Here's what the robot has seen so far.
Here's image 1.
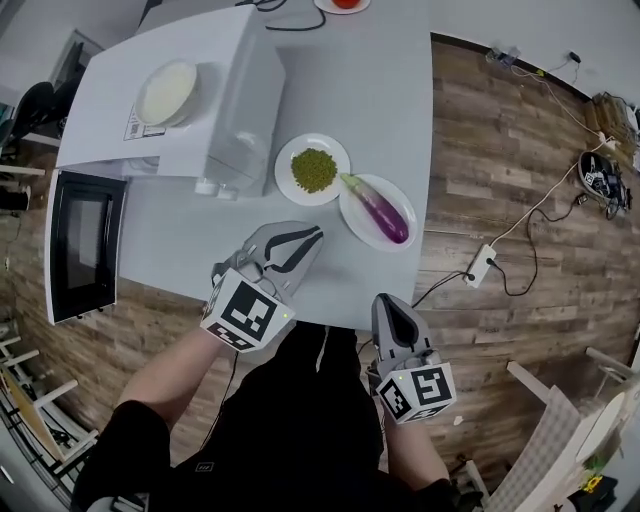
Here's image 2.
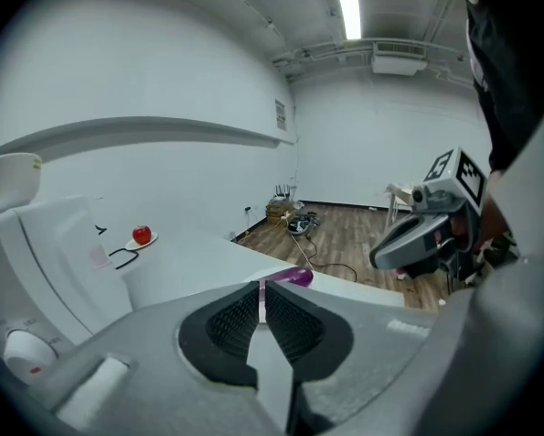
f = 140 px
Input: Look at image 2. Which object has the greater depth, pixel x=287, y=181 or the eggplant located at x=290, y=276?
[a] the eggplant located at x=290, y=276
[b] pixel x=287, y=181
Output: [b] pixel x=287, y=181
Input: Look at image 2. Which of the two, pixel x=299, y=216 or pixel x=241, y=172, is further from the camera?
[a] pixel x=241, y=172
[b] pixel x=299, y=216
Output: [b] pixel x=299, y=216
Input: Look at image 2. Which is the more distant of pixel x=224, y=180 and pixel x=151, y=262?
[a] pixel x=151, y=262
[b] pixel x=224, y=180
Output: [b] pixel x=224, y=180
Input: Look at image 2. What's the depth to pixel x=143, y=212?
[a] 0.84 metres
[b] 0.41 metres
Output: [a] 0.84 metres
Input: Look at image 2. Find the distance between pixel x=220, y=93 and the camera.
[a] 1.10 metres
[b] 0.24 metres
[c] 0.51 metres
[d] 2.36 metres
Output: [a] 1.10 metres
